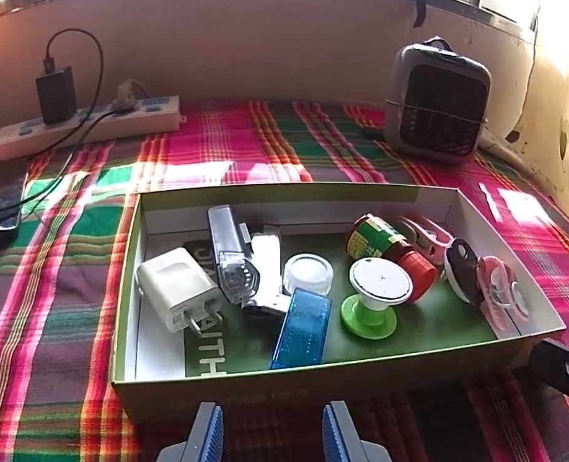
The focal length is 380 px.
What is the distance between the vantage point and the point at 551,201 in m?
0.418

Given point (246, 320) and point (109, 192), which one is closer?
point (246, 320)

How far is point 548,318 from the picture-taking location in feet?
0.628

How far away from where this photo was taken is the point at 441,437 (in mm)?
155

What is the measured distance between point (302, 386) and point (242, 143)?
312 mm

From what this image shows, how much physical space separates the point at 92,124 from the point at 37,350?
0.985ft

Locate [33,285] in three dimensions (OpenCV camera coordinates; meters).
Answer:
(-0.166, 0.028, 0.213)

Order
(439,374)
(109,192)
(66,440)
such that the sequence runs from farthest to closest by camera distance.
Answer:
(109,192), (439,374), (66,440)

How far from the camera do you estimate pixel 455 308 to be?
22.9 centimetres

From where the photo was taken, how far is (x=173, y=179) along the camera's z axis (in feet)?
1.063

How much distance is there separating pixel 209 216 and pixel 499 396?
0.201 meters

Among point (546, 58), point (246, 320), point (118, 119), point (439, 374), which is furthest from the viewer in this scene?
point (546, 58)

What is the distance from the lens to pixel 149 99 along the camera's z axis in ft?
1.520

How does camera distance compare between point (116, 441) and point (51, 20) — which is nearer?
point (116, 441)

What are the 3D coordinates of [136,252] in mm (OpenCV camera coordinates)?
(-86, 10, 212)

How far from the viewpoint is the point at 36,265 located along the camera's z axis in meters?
0.228

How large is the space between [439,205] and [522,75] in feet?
1.515

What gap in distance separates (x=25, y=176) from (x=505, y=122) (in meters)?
0.715

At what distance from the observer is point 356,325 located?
20.1 centimetres

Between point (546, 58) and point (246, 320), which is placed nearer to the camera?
point (246, 320)

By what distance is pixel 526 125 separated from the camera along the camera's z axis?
557 mm

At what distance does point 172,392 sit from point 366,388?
87 mm

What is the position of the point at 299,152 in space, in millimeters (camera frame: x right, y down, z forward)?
(16, -84, 401)
